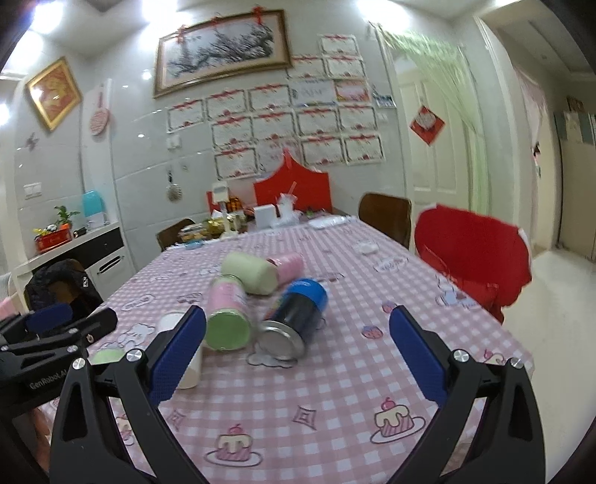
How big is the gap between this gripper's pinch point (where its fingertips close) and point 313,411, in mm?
145

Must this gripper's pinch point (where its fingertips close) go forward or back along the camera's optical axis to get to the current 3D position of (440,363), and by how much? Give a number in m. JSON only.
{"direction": "back", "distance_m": 0.067}

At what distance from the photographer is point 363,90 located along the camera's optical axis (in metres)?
1.259

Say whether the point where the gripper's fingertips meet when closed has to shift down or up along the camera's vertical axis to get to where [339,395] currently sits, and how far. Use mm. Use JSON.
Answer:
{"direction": "down", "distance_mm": 124}

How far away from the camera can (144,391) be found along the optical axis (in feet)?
0.158

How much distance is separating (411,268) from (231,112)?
134.9 centimetres

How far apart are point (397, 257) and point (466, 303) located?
9.15 inches

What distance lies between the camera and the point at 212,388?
8.75 inches

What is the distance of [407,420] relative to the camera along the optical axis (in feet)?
0.493

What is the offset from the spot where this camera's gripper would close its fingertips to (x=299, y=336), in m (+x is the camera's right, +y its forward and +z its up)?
(0.002, 0.113, -0.067)

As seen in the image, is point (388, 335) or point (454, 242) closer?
point (388, 335)

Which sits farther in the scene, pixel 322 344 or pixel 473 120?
pixel 473 120

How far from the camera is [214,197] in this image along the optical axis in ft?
2.911

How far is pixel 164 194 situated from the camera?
1.336 metres

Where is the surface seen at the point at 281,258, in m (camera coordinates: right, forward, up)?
(-0.030, 0.462, -0.031)

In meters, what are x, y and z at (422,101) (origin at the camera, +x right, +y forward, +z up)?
(1.278, 1.760, 1.441)

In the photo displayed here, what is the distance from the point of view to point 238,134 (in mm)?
1287

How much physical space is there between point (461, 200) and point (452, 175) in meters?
0.253

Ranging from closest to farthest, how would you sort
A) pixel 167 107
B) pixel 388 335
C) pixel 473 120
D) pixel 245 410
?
pixel 245 410
pixel 388 335
pixel 167 107
pixel 473 120

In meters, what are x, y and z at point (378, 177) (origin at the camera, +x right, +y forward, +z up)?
(0.546, 1.434, 0.444)

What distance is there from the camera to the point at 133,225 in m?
1.366

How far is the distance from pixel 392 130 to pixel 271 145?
82.6 centimetres

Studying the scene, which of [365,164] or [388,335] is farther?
[365,164]

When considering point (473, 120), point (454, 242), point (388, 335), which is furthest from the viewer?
point (473, 120)

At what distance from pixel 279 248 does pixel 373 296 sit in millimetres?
386

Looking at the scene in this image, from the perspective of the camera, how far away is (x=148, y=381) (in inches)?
2.29

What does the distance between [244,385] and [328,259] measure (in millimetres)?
389
